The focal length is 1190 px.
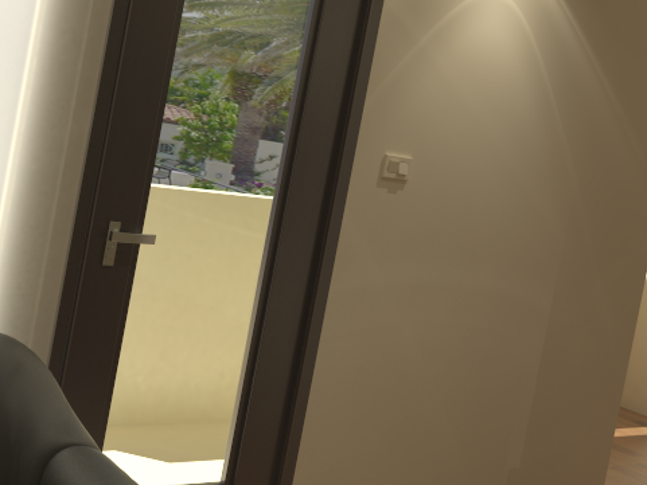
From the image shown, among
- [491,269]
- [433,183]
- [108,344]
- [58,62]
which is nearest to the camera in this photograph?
[58,62]

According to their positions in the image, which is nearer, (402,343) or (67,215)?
(67,215)

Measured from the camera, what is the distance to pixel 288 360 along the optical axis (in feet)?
13.2

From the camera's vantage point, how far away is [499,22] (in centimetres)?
430

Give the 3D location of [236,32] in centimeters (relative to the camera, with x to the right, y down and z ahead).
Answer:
(-27, -65, 364)

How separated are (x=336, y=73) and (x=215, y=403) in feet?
3.75

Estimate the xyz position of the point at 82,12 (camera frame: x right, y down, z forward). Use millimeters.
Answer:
(-657, -627, 3208)

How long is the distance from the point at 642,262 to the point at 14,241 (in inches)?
116

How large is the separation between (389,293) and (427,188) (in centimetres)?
39

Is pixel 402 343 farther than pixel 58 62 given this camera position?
Yes

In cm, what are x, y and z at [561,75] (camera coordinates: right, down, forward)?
(92, -65, 459)

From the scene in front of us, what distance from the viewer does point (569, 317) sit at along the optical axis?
4928mm

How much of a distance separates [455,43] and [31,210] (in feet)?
5.55

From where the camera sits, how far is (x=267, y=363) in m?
3.96

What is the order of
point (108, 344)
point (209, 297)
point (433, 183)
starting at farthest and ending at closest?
point (433, 183) > point (209, 297) > point (108, 344)

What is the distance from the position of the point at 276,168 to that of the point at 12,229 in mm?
958

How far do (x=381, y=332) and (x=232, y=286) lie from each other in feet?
2.17

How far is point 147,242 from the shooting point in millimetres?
3509

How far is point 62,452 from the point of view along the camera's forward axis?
288 cm

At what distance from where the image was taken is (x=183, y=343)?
12.3 feet

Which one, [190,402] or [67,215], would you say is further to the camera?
[190,402]

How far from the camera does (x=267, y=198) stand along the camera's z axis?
3.85 meters

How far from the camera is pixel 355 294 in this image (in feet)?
13.5
